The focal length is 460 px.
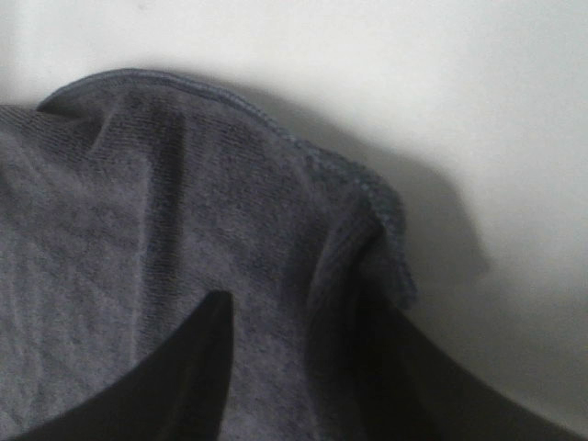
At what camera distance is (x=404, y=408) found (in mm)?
79

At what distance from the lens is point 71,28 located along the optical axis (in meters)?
0.160

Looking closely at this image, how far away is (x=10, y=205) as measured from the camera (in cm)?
20.0

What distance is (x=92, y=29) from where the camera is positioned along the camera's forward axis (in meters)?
0.155

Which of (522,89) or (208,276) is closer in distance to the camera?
(522,89)

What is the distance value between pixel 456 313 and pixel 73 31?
0.151m

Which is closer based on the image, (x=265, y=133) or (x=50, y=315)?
(x=265, y=133)

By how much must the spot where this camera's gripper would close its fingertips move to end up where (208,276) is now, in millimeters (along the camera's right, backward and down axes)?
(-27, -21, -9)

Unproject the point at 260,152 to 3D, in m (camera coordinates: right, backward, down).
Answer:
(-0.009, -0.124, -0.014)

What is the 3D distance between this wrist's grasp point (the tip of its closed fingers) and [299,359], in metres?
0.013

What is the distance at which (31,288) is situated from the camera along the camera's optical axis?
8.07 inches

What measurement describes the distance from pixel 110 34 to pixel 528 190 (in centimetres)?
13.2

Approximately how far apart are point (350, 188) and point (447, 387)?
0.047 meters

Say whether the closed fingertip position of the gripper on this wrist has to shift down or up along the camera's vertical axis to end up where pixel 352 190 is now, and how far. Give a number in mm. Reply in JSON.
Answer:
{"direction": "up", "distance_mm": 35}

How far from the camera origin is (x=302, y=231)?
120 mm

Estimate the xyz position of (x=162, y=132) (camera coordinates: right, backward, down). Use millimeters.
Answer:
(-40, -139, -22)

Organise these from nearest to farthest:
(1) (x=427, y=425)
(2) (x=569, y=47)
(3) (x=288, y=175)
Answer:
1. (1) (x=427, y=425)
2. (2) (x=569, y=47)
3. (3) (x=288, y=175)

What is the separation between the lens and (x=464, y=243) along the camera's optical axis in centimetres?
10.5

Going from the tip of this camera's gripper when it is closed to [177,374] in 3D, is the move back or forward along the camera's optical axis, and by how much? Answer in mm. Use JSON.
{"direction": "back", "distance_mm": 42}

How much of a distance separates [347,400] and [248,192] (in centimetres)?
5.9

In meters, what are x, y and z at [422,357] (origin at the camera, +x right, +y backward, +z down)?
(0.023, -0.084, 0.028)

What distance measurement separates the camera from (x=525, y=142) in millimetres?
95

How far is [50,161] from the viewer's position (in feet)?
0.547

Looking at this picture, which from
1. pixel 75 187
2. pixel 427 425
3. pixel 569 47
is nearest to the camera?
pixel 427 425

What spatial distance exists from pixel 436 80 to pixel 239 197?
60 millimetres
